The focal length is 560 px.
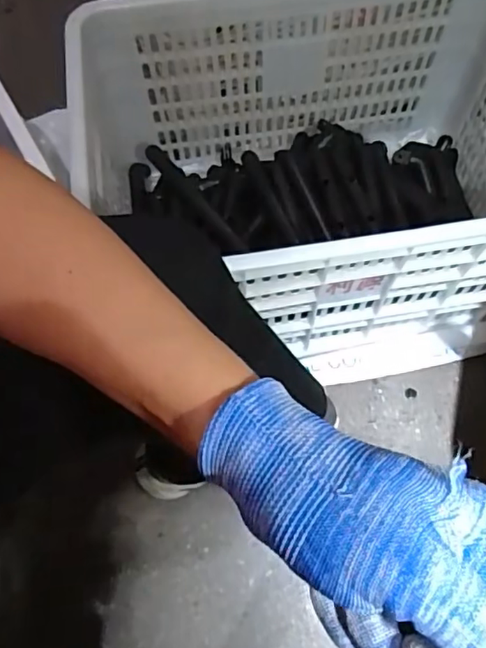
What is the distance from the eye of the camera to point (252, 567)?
0.702 m

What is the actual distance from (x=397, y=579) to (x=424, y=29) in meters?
0.771

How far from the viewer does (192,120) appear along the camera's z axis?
823 mm

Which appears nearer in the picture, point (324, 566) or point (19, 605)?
point (324, 566)

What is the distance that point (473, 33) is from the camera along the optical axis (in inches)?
29.24

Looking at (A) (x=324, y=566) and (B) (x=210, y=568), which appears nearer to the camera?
(A) (x=324, y=566)

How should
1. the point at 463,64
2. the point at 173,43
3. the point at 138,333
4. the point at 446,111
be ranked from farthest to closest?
the point at 446,111 → the point at 463,64 → the point at 173,43 → the point at 138,333

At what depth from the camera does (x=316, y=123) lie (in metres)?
0.866

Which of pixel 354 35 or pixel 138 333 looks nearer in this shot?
pixel 138 333

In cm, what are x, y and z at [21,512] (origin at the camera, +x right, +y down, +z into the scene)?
(-27.3, 23.2, 71.0)

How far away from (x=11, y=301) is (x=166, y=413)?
3.50 inches

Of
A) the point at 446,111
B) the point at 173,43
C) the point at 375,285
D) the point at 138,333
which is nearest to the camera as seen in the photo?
the point at 138,333

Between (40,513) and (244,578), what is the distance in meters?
0.265

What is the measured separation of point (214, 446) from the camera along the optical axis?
7.74 inches

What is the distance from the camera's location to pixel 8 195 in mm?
254

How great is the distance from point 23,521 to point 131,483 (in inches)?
5.33

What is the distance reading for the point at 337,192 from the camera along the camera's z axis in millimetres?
762

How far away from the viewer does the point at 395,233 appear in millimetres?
511

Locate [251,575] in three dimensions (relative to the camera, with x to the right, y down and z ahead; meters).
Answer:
(0.011, 0.307, 0.699)

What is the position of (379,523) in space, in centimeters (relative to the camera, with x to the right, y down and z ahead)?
(4.0, 5.8, 16.4)

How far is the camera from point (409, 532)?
162 mm

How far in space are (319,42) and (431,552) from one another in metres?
0.723
